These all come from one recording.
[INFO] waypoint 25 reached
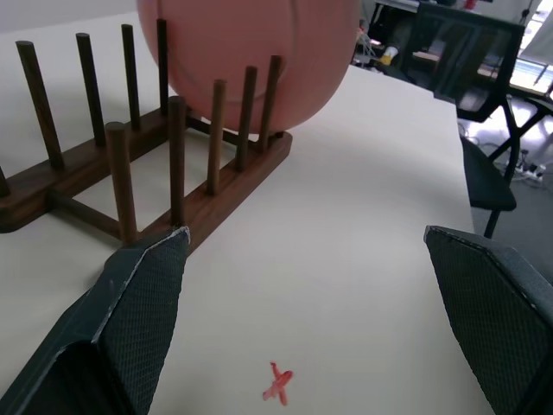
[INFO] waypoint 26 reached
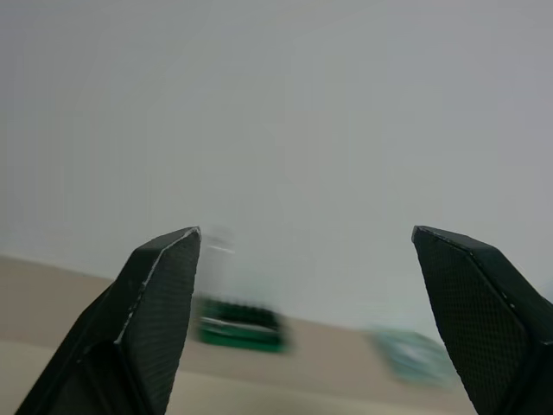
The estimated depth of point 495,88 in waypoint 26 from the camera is 28.3 in.
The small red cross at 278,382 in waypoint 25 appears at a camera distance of 6.3 in.
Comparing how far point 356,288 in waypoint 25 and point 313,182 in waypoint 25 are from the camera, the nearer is point 356,288 in waypoint 25.
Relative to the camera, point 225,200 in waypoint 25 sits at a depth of 9.4 in.
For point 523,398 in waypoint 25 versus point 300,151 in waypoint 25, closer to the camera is point 523,398 in waypoint 25.
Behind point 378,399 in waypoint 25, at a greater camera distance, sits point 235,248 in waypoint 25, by 2.3 in.
